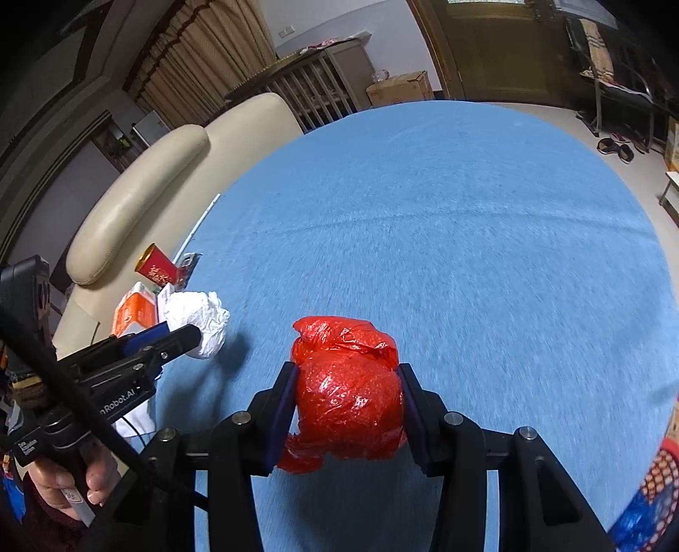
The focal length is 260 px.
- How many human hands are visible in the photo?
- One hand.
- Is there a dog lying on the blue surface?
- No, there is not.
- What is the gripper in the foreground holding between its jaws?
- The gripper is holding a crumpled red plastic bag.
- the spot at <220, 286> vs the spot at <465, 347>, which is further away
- The spot at <220, 286>
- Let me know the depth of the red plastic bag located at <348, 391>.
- 10.0 cm
